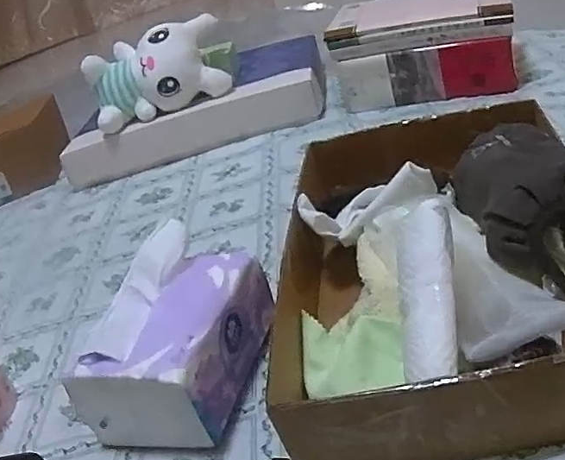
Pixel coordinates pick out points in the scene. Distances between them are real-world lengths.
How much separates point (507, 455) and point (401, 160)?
0.332 meters

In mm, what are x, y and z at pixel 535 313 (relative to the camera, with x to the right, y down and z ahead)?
(141, 46, 340)

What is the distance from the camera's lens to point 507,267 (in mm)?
381

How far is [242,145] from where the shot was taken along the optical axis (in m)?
0.809

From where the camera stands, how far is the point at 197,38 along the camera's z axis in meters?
0.833

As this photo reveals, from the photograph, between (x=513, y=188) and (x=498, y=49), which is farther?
(x=498, y=49)

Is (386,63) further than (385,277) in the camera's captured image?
Yes

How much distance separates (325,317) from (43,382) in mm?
254

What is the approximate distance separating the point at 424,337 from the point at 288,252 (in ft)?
0.441

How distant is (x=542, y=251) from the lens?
0.379 m

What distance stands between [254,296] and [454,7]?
1.707ft

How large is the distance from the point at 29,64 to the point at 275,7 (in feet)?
3.654

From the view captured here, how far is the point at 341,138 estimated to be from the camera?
59.3 centimetres

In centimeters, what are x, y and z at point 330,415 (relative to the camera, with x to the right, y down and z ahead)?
(2.3, 9.2, 31.5)

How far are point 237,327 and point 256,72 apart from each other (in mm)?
540

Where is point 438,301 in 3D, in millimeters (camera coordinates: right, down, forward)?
(83, 38, 337)

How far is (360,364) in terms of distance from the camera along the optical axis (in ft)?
1.228

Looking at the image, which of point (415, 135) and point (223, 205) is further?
point (223, 205)

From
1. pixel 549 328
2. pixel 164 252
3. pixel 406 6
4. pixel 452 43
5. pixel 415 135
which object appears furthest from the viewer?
pixel 406 6

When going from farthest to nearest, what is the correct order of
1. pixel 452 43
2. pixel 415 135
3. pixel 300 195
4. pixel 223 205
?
1. pixel 452 43
2. pixel 223 205
3. pixel 415 135
4. pixel 300 195

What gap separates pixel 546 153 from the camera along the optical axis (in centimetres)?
42.8

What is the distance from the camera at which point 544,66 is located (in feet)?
2.595

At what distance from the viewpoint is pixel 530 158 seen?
0.416m
